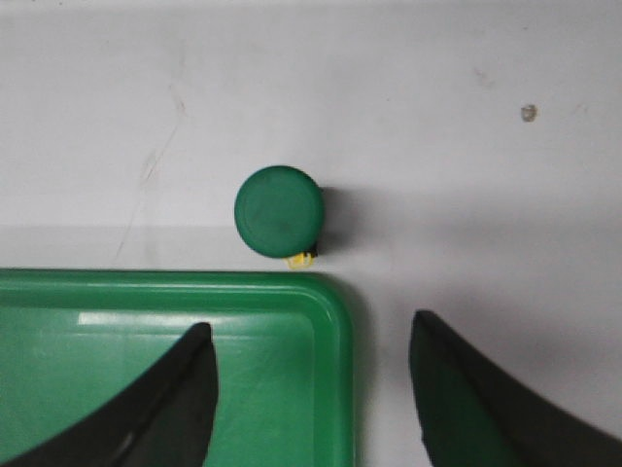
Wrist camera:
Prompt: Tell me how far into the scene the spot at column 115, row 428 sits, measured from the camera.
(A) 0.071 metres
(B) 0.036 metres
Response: A

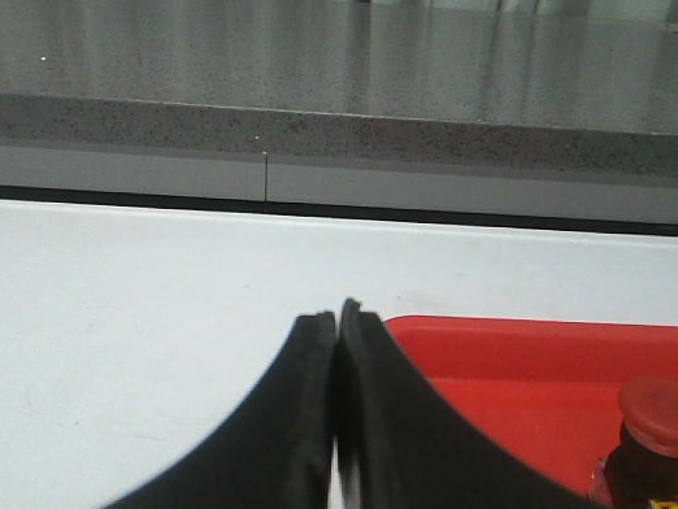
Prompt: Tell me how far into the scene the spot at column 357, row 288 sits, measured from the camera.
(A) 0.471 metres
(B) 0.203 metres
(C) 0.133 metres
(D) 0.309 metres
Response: A

